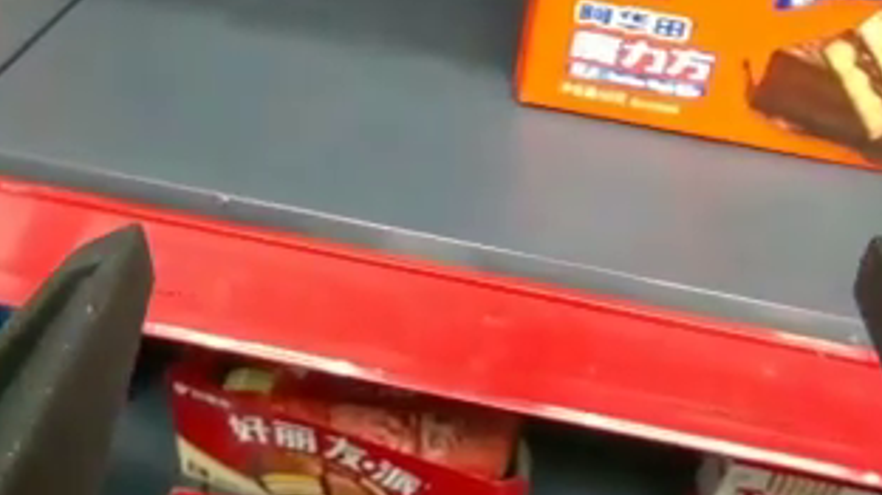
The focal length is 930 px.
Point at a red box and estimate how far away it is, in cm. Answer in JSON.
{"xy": [315, 442], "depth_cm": 60.1}
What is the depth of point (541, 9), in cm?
30.8
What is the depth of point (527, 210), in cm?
29.0
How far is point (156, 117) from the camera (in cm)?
30.7
